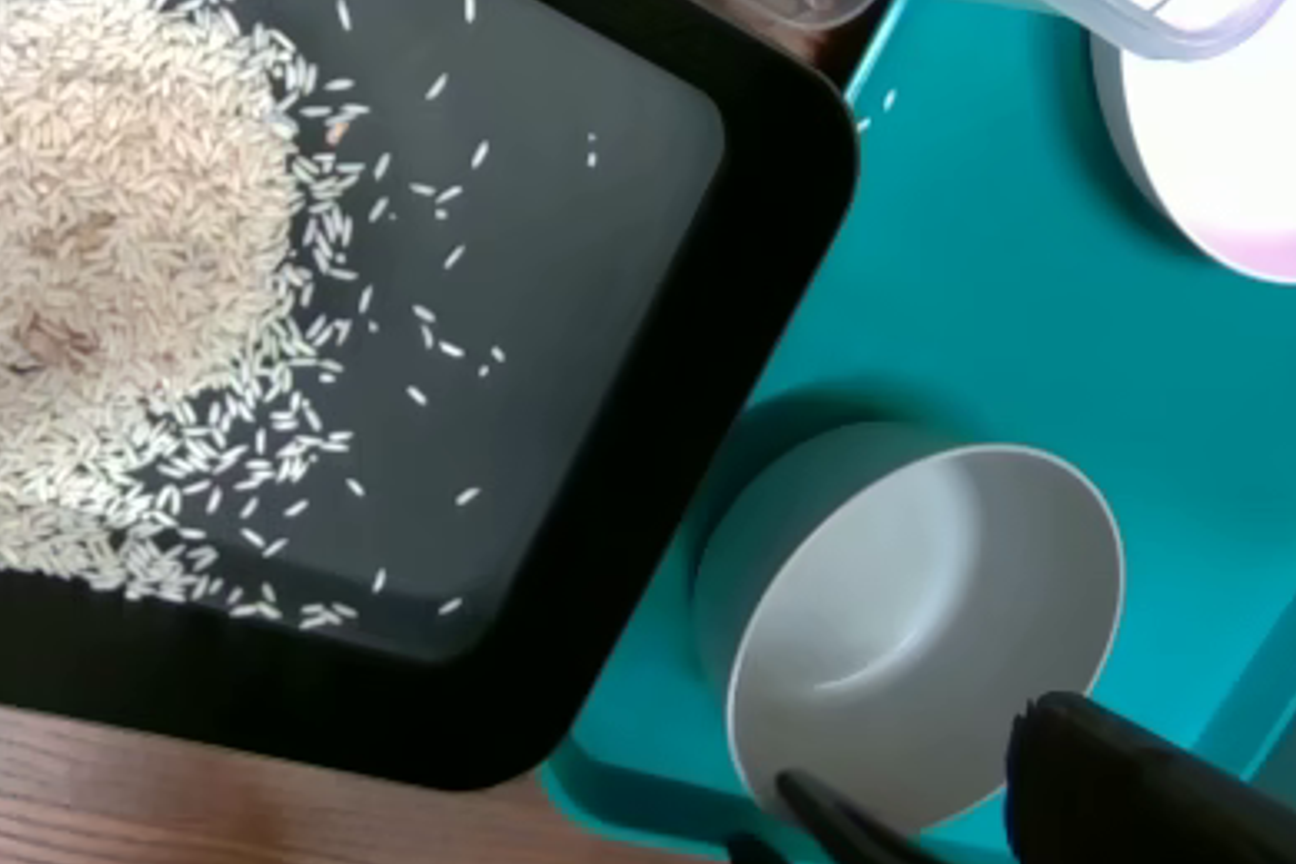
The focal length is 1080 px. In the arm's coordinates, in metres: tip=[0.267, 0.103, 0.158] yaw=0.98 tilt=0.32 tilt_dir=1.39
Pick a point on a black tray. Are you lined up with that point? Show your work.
Black tray: at (646, 214)
Spot straight below the gripper: (281, 271)
Error right in the picture ≈ 0.090 m
Error up in the picture ≈ 0.008 m
Picture right, in the arm's axes = (cos(yaw), sin(yaw)) = (cos(0.98), sin(0.98)) = (0.557, 0.830)
Picture up, in the arm's axes = (-sin(yaw), cos(yaw)) = (-0.830, 0.557)
Move = error right · picture right + error up · picture up = 0.090 · (0.557, 0.830) + 0.008 · (-0.830, 0.557) = (0.043, 0.079) m
Target = tip + move = (0.267, 0.103) + (0.043, 0.079) = (0.310, 0.182) m
Distance to move = √(0.043² + 0.079²) = 0.090 m
Lined up (within 0.02 m)? 0.090 ≥ 0.02, so no
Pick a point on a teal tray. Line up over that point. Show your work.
Teal tray: at (1015, 317)
Spot straight below the gripper: (281, 271)
Error right in the picture ≈ 0.210 m
Error up in the picture ≈ -0.028 m
Picture right, in the arm's axes = (cos(yaw), sin(yaw)) = (cos(0.98), sin(0.98)) = (0.557, 0.830)
Picture up, in the arm's axes = (-sin(yaw), cos(yaw)) = (-0.830, 0.557)
Move = error right · picture right + error up · picture up = 0.210 · (0.557, 0.830) + (-0.028) · (-0.830, 0.557) = (0.140, 0.159) m
Target = tip + move = (0.267, 0.103) + (0.140, 0.159) = (0.407, 0.262) m
Distance to move = √(0.140² + 0.159²) = 0.212 m
Lined up before moving (within 0.02 m)? 0.212 ≥ 0.02, so no
